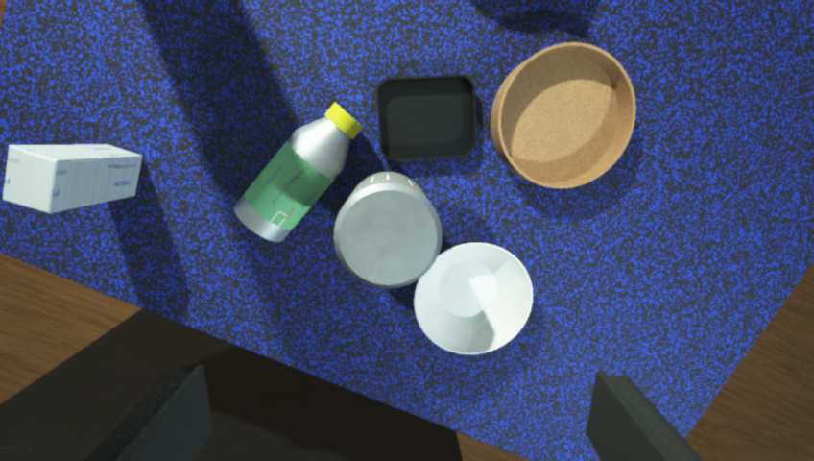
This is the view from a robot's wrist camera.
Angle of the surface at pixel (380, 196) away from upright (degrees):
89
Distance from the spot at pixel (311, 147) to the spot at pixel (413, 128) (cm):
10
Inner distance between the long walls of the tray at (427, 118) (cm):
7
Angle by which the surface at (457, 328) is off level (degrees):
46
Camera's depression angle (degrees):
77
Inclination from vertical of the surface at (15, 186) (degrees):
90
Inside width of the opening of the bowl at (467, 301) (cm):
11
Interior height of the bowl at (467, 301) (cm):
3
